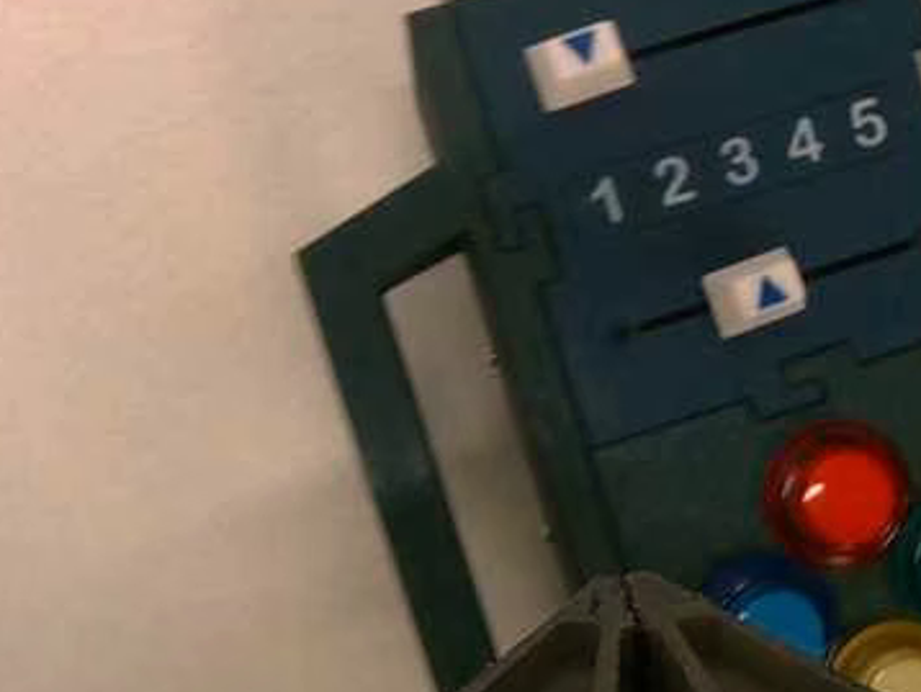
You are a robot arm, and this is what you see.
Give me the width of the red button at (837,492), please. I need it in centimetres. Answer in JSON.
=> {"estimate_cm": 3.1}
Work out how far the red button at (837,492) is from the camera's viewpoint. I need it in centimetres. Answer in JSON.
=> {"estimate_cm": 23.5}
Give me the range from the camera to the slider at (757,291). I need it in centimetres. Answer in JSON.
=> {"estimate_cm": 22.7}
